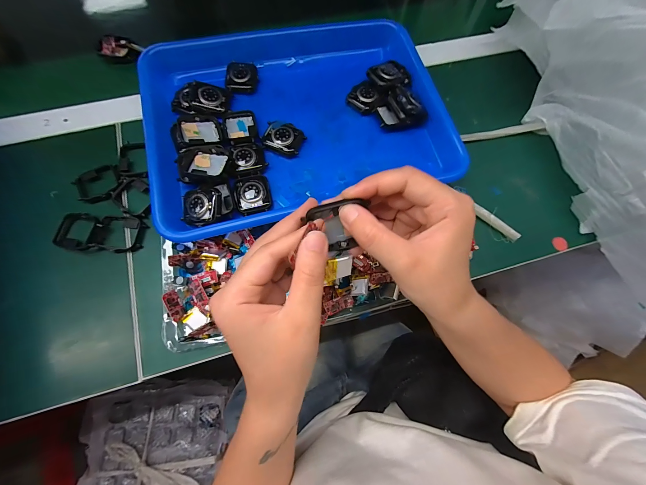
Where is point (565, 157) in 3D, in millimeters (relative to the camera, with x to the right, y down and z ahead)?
(278, -97, 311)

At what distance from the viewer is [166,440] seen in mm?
684

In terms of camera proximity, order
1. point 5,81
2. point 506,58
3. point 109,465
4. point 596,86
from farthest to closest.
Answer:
point 5,81 → point 109,465 → point 506,58 → point 596,86

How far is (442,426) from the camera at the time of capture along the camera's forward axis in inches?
12.50

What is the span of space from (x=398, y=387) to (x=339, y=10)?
218.4 cm

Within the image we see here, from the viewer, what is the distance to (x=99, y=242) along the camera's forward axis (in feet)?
0.929

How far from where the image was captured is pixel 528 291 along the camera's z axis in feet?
2.044

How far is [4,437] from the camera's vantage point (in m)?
0.865

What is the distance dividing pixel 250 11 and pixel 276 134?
206.4 cm

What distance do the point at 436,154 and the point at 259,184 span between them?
0.207m

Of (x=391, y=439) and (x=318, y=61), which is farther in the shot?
(x=318, y=61)

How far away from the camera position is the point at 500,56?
362mm

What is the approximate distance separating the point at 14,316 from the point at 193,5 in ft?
3.356

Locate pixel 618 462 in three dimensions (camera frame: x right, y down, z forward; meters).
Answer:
(0.204, 0.151, 0.187)

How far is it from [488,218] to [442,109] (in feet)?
0.441

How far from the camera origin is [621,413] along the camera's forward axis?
226 millimetres

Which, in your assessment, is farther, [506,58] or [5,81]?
[5,81]

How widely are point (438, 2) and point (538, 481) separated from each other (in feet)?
6.331

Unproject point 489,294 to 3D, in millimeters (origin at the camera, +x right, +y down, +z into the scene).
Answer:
(427, 133, 698)

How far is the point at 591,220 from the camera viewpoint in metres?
0.301

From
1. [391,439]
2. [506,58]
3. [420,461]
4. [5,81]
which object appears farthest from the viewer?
[5,81]

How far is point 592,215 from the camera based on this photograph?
30.0 centimetres

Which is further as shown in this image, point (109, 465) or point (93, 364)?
point (109, 465)
